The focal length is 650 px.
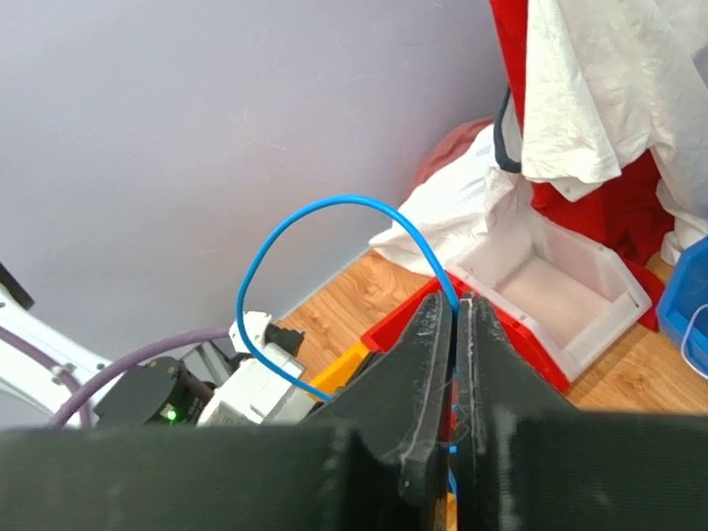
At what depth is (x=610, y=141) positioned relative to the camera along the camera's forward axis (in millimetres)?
472

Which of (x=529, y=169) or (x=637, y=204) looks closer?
(x=529, y=169)

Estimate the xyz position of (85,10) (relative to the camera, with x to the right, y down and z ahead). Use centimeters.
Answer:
(-26.9, -26.0, 68.6)

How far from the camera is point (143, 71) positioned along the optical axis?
73.5 centimetres

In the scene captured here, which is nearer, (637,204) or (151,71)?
(637,204)

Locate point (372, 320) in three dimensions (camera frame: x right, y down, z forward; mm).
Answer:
(27, 68, 811)

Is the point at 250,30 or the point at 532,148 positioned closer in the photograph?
the point at 532,148

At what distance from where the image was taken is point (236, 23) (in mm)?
749

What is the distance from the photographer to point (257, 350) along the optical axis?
1.079 ft

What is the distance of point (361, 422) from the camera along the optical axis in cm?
7.9

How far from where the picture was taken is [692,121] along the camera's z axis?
46.1 centimetres

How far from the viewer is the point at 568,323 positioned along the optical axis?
67.6 centimetres

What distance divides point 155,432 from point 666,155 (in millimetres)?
520

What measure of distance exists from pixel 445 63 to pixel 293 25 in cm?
22.9

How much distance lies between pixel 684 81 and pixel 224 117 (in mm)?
534

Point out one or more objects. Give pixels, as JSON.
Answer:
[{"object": "blue cable", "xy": [354, 200]}]

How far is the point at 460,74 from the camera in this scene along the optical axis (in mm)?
904

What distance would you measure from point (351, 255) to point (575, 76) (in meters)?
0.573
